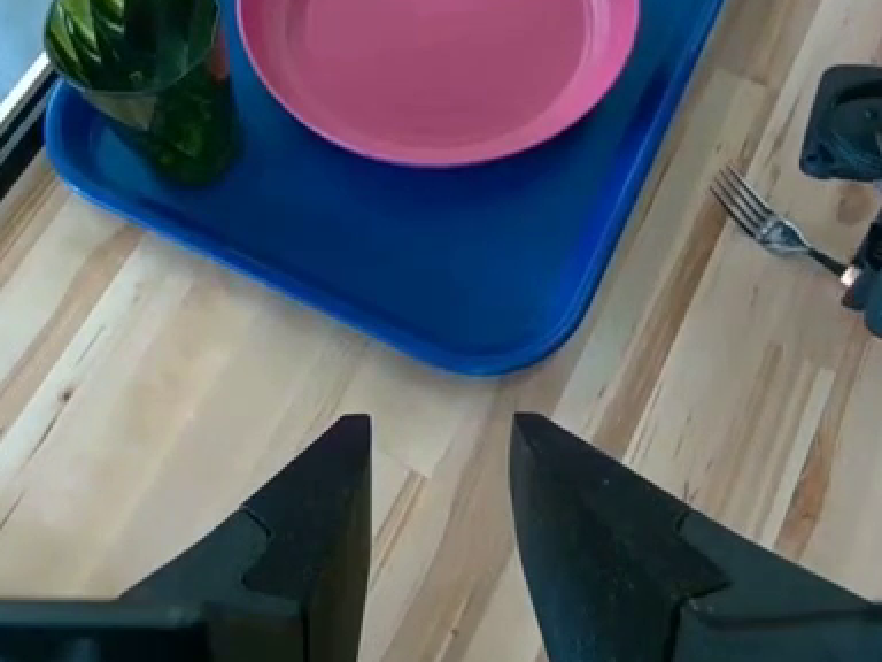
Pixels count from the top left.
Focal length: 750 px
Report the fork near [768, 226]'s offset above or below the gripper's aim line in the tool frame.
4.4 cm down
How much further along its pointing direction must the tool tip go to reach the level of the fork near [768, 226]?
roughly 34.9 cm
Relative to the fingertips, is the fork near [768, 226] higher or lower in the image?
higher
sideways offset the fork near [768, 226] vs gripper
22.4 cm right
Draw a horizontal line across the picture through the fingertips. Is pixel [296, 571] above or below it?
below
